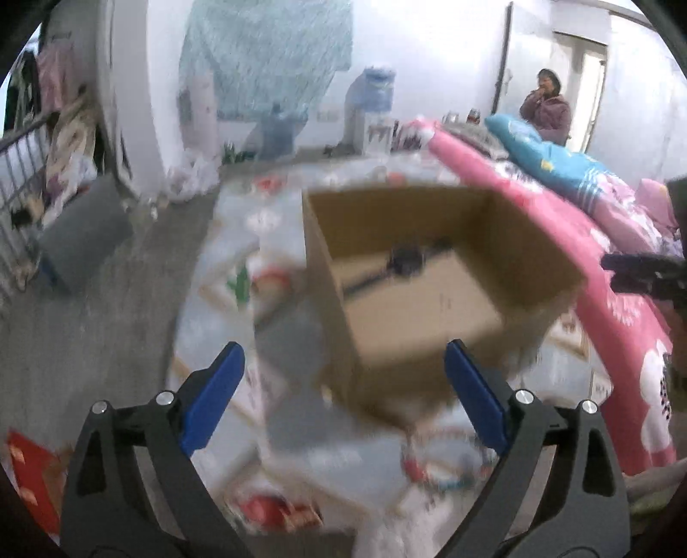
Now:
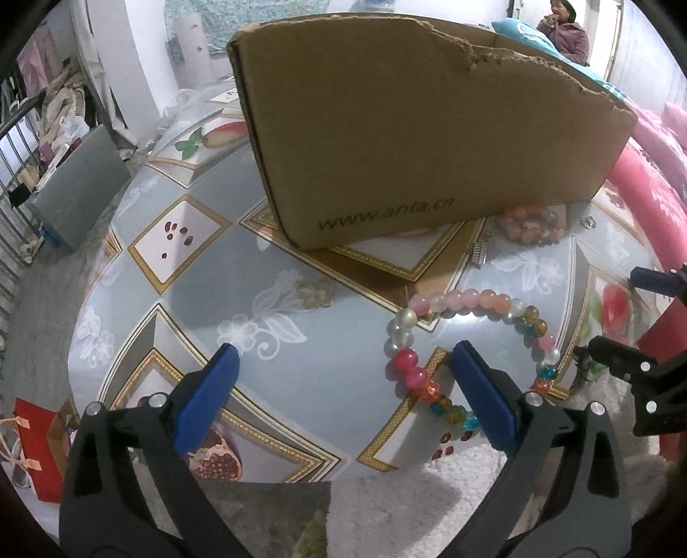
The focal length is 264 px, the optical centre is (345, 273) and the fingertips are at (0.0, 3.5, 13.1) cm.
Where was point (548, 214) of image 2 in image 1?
[503, 362]
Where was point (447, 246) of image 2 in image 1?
[434, 401]
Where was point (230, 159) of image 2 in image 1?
[286, 322]
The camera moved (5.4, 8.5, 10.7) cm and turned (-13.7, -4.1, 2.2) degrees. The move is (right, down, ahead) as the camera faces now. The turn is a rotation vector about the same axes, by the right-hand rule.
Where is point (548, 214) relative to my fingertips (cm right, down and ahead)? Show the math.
Same point in image 1: (503, 362)
Lens distortion: too large to triangulate
Depth ≈ 15.5 cm
Right of the camera ≈ 15.7 cm
Down from the camera ≈ -4.5 cm
Offset = (right, down, depth) - fingertips = (15.7, -4.5, 15.5) - (0.0, 3.5, 13.1) = (15.7, -8.0, 2.4) cm
Would the fingertips close on that exact spot? no
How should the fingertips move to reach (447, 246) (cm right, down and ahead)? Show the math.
Same point in image 1: (434, 401)
Lens distortion: too large to triangulate
Depth ≈ 14.6 cm
Right of the camera ≈ 6.0 cm
Down from the camera ≈ -1.6 cm
Offset = (right, down, depth) - fingertips = (6.0, -1.6, 14.6) - (0.0, 3.5, 13.1) = (6.0, -5.1, 1.5) cm
Would the fingertips close on that exact spot? no
